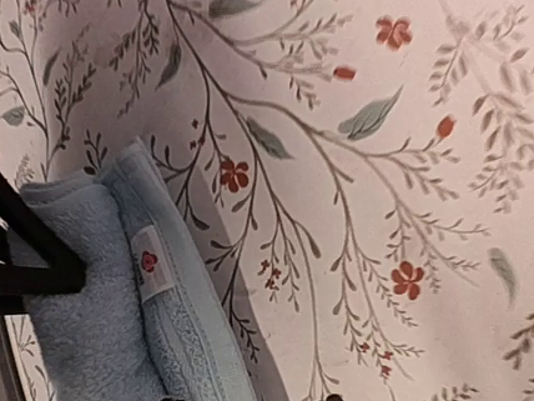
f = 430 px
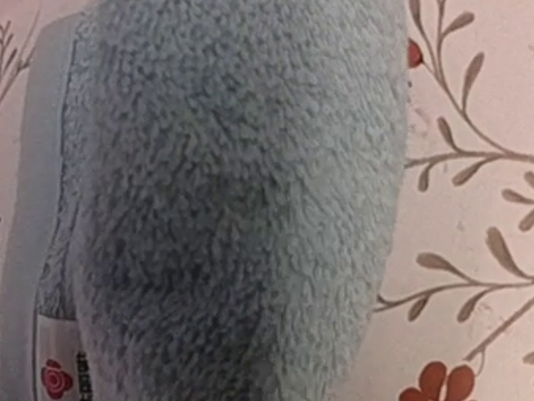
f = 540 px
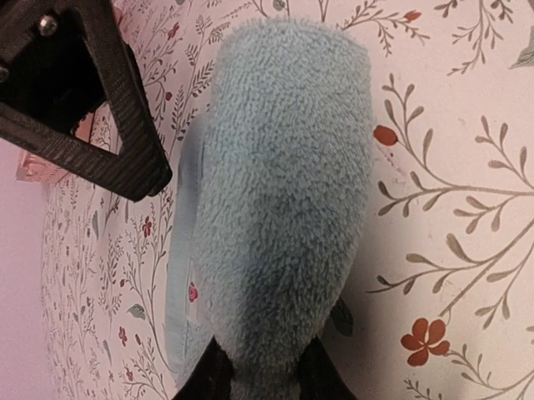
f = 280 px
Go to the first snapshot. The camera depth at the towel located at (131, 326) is 17.3 cm.
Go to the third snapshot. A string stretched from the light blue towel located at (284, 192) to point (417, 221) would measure 5.3 cm.
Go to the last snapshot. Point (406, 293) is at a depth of 8.9 cm.
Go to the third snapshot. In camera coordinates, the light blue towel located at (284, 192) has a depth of 7.4 cm.
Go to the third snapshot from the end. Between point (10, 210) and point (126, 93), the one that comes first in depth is point (10, 210).
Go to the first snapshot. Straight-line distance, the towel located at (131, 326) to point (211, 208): 6.4 cm.
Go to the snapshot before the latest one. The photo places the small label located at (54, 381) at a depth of 11.2 cm.
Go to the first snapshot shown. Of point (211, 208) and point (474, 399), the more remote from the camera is point (211, 208).
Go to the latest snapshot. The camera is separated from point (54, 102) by 10.4 cm.
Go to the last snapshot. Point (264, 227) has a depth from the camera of 7.4 cm.
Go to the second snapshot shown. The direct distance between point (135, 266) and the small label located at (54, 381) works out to 5.9 cm.
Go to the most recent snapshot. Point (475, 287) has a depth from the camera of 7.4 cm.
